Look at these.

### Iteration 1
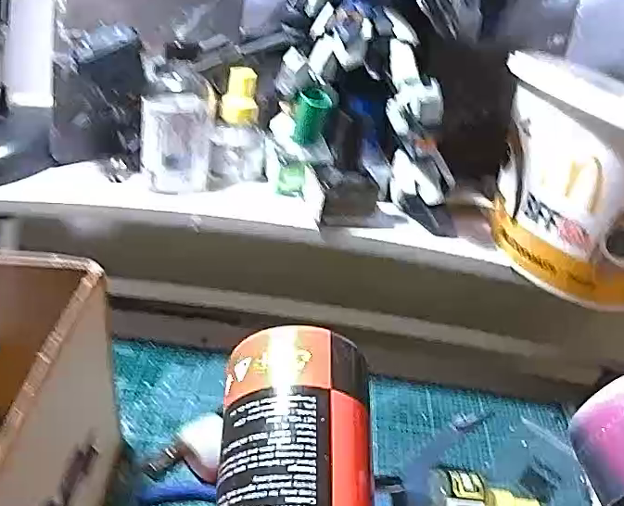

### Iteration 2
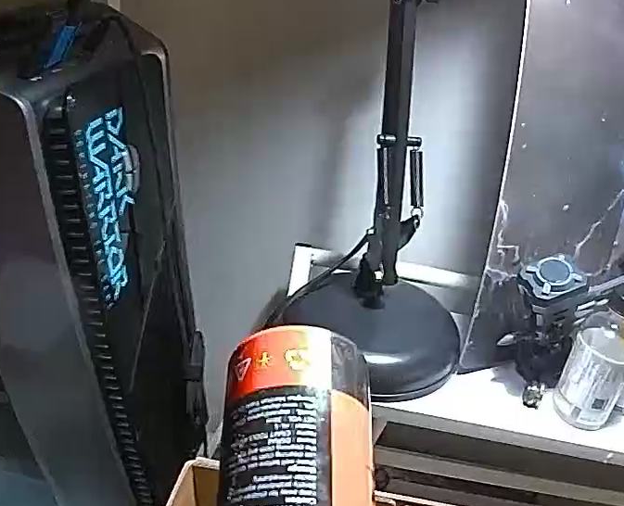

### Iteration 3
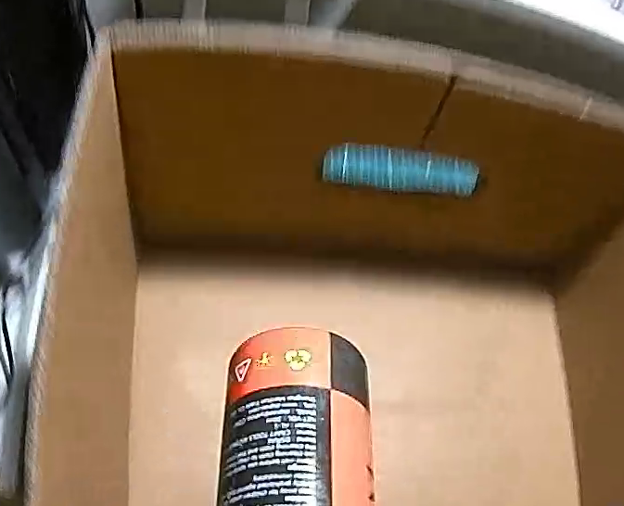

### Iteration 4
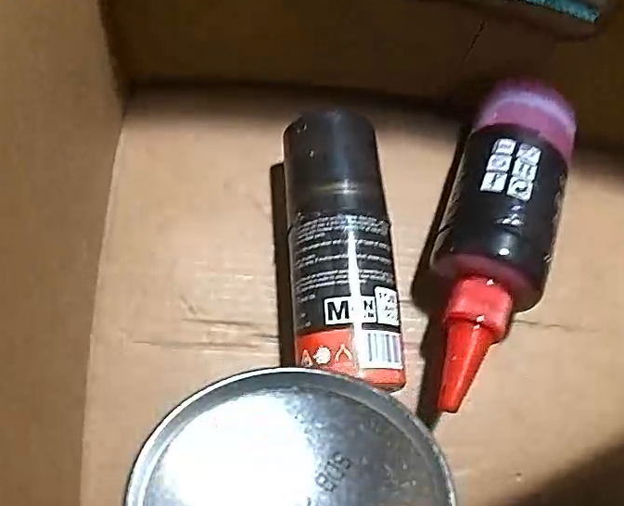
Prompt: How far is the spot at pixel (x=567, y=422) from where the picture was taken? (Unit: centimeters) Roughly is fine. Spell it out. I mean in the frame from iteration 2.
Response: Forty centimetres.

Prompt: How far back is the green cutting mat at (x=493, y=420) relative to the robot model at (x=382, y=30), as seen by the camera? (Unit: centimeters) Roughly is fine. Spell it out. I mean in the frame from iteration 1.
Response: Nine centimetres.

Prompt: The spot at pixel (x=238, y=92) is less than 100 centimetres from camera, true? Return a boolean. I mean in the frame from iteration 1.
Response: True

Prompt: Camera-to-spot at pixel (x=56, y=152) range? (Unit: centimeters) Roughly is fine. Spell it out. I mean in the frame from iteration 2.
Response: Thirty centimetres.

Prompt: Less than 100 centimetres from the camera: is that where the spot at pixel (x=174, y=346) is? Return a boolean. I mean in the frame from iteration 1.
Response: True

